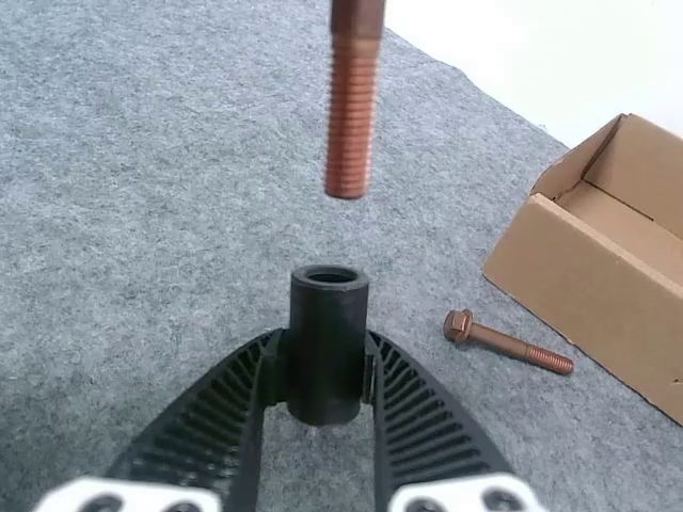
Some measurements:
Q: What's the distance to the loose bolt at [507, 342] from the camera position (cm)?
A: It's 26.4 centimetres away.
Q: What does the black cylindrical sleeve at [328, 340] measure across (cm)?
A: Somewhere near 1.9 centimetres.
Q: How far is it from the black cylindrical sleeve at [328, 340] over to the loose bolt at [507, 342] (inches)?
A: It's about 6.8 inches.
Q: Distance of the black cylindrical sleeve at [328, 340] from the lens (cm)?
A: Roughly 11.9 centimetres.
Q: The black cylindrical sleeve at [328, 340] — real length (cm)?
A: I'd say 4.2 centimetres.
